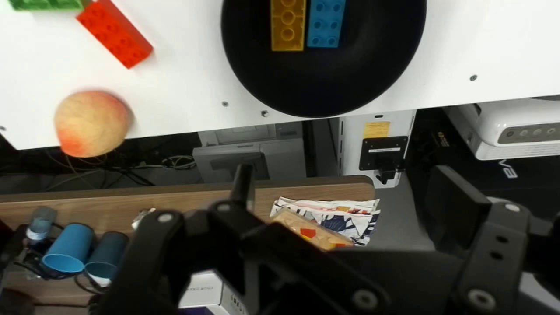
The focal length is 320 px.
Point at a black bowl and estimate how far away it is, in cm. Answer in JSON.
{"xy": [316, 82], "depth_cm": 34.5}
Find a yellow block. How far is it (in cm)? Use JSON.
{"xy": [292, 27], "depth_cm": 32.2}
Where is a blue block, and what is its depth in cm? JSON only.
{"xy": [317, 34], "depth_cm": 32.9}
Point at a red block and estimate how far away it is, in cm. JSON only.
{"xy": [102, 19], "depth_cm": 31.0}
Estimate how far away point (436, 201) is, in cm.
15.1
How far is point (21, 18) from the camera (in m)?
0.326
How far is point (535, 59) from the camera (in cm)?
36.1
